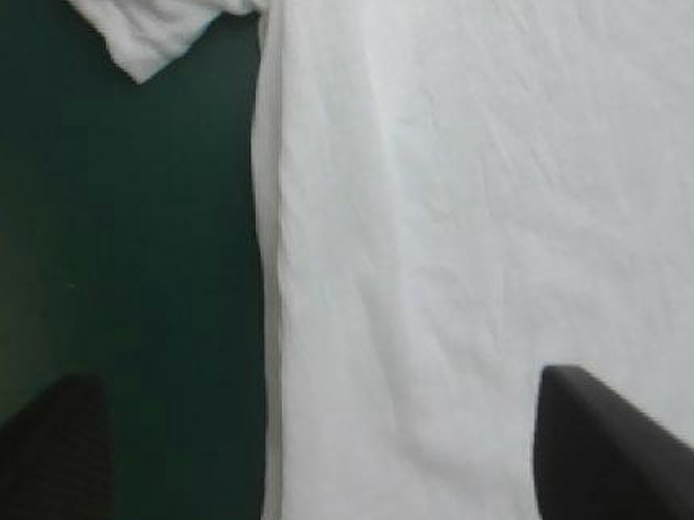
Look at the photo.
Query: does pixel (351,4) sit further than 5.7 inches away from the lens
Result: yep
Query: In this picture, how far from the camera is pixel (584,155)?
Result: 9.2 inches
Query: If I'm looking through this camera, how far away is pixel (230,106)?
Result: 8.9 inches
